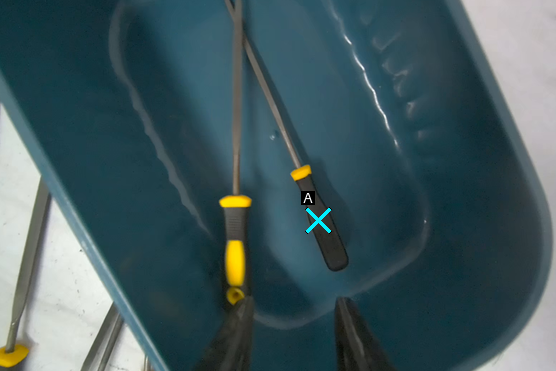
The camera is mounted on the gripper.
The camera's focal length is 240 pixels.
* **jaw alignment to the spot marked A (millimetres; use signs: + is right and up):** +12, +1
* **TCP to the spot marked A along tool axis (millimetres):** 55
